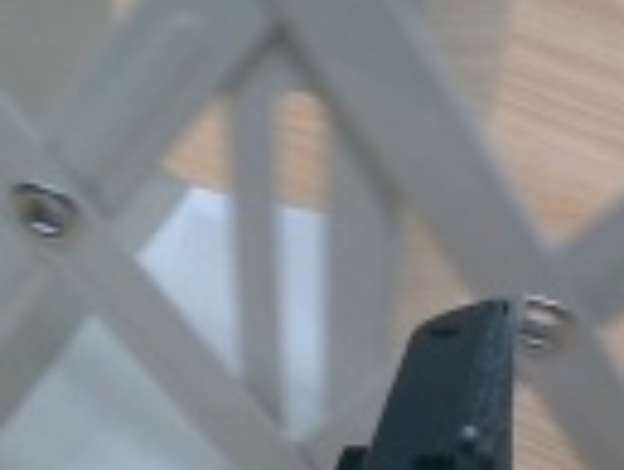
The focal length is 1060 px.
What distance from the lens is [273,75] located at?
0.463 ft

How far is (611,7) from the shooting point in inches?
17.75

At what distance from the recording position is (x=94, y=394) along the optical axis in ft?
0.88

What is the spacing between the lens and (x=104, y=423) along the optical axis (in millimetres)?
262

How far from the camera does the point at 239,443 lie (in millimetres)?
179

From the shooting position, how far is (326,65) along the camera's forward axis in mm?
134

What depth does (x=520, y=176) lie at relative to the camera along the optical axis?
1.134 feet

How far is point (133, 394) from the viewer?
10.61 inches

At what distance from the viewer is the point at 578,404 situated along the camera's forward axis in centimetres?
14.4

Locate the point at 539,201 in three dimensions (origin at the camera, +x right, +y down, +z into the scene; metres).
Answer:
(0.073, -0.011, 0.335)
